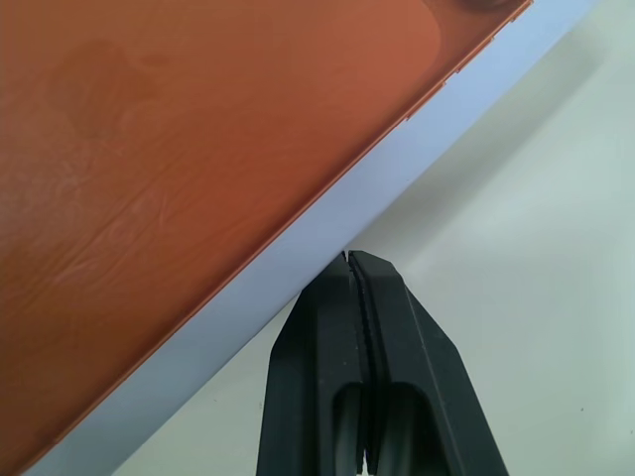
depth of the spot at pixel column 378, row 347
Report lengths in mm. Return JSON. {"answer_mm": 64}
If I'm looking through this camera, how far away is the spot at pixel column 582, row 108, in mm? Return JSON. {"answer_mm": 134}
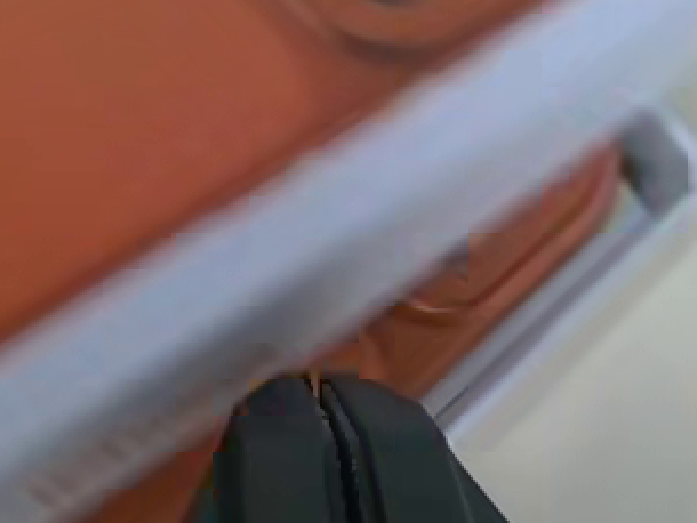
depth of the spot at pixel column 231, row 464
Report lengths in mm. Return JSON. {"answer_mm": 73}
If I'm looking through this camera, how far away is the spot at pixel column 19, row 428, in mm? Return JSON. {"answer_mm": 80}
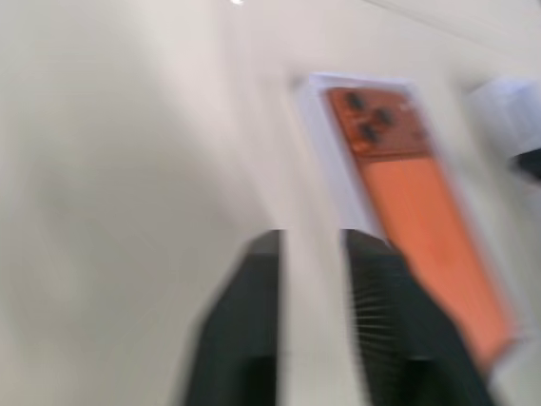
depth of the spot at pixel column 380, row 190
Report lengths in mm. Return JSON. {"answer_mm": 195}
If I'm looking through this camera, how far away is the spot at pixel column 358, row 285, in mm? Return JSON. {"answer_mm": 82}
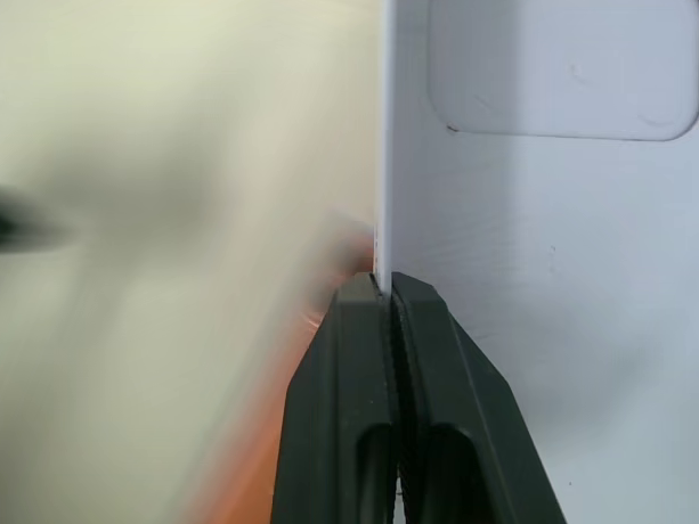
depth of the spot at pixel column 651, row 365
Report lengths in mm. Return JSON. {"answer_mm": 111}
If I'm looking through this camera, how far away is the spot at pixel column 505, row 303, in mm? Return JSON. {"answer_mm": 110}
